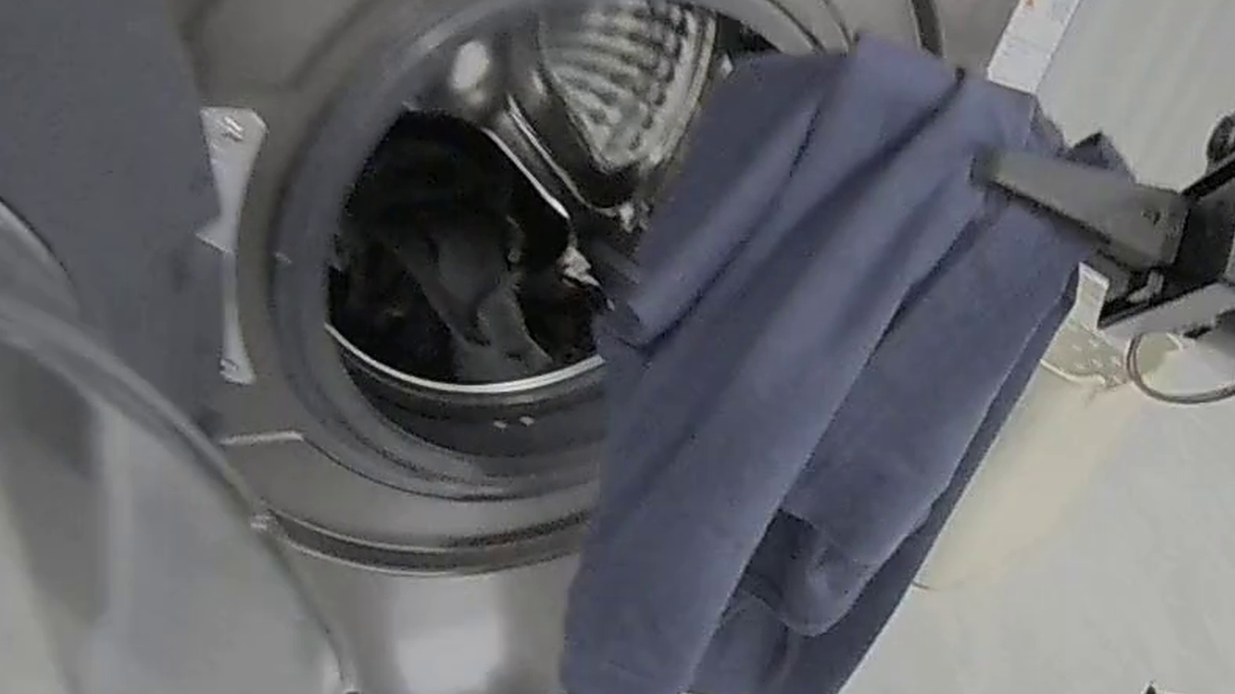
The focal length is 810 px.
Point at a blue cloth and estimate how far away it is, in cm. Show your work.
Position in the image: (828, 329)
Edge pixels: (614, 303), (966, 481)
Size in the image = sqrt((966 - 614)**2 + (481 - 303)**2) = 394 px
Actual size ~ 15.2 cm
Distance = focal length * actual size / size in the image = 810 * 15.2 / 394 = 31.2 cm
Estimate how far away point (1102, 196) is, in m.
0.271
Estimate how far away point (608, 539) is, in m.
0.320
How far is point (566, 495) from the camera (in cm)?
51.8
